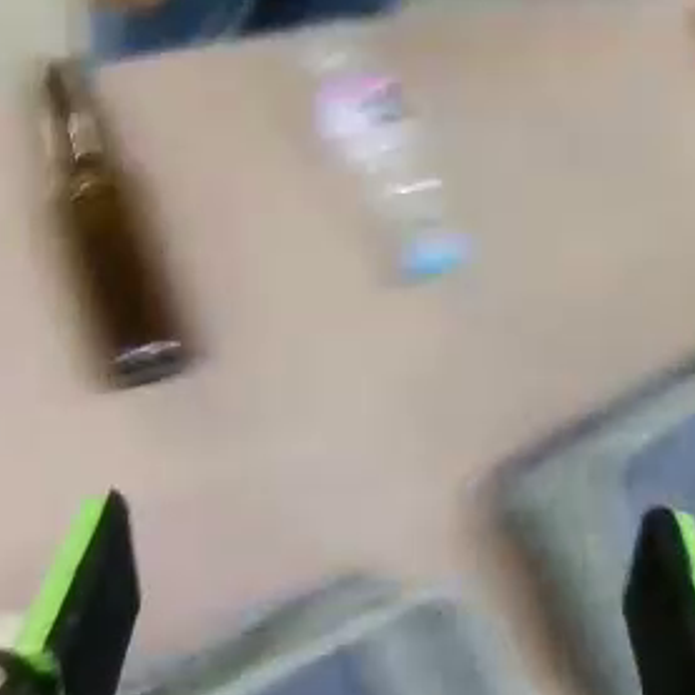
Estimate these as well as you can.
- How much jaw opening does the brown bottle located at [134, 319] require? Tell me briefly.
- Looks like 4.6 centimeters.
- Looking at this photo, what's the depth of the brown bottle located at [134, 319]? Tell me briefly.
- Estimated at 47.0 centimeters.
